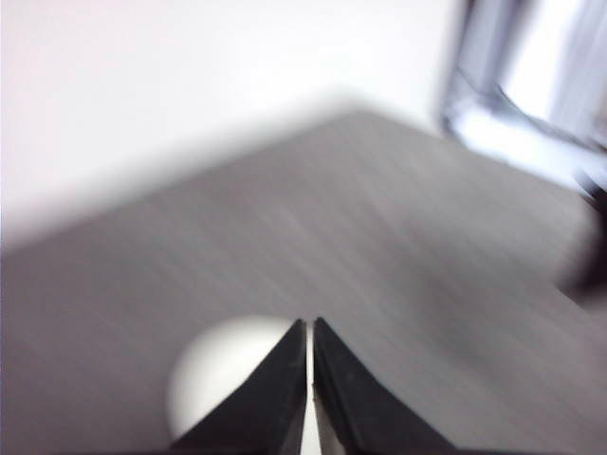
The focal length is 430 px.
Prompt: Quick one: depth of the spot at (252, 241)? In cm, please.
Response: 70.3 cm

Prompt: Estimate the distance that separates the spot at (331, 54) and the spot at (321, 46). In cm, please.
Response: 3.5 cm

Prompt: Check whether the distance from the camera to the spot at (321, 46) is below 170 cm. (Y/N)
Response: Y

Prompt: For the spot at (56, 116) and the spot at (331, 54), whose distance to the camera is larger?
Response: the spot at (331, 54)

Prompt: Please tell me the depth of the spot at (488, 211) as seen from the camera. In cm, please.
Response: 83.3 cm

